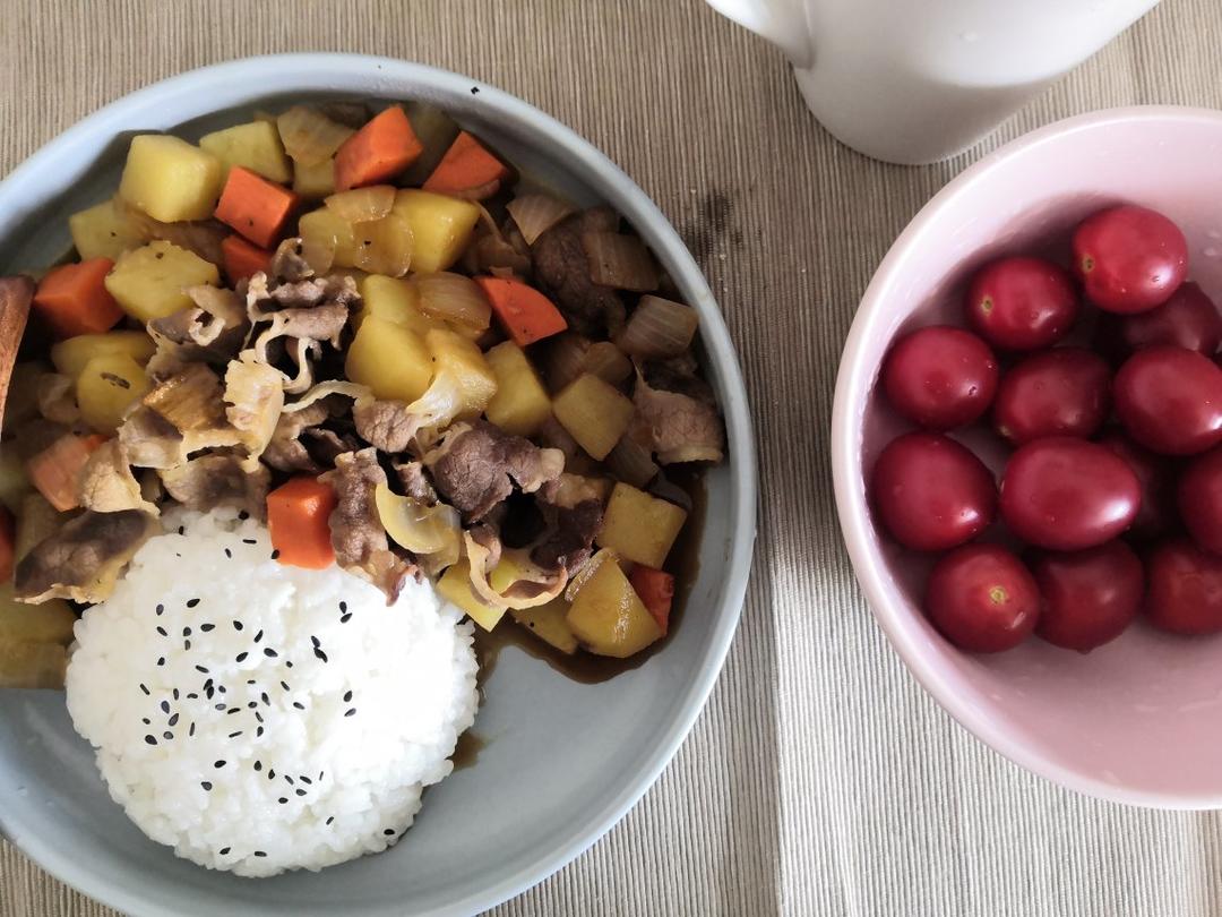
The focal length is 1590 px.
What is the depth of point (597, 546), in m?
0.444
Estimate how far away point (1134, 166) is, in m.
0.402
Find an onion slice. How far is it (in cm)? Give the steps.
Position in the image: (659, 330)
Edge pixels: (616, 342), (697, 316)
Apparent size = sqrt((697 - 616)^2 + (342 - 316)^2) = 85 px
Real size ≈ 2.3 cm
Distance from the camera = focal length * real size / apparent size = 1590 * 2.3 / 85 = 43.0 cm
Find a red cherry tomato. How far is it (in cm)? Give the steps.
Position in the image: (1068, 494)
Edge pixels: (1001, 489), (1141, 499)
Apparent size = sqrt((1141 - 1001)^2 + (499 - 489)^2) = 140 px
Real size ≈ 3.5 cm
Distance from the camera = focal length * real size / apparent size = 1590 * 3.5 / 140 = 39.8 cm
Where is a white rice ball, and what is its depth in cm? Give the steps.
Position in the image: (265, 701)
Edge pixels: (75, 653), (453, 745)
Apparent size = sqrt((453 - 75)^2 + (745 - 653)^2) = 389 px
Real size ≈ 10.8 cm
Distance from the camera = focal length * real size / apparent size = 1590 * 10.8 / 389 = 44.1 cm
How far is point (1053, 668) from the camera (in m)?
0.421
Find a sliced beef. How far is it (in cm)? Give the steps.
Position in the image: (83, 556)
Edge pixels: (16, 593), (153, 519)
Apparent size = sqrt((153 - 16)^2 + (593 - 519)^2) = 156 px
Real size ≈ 4.3 cm
Distance from the camera = focal length * real size / apparent size = 1590 * 4.3 / 156 = 43.8 cm
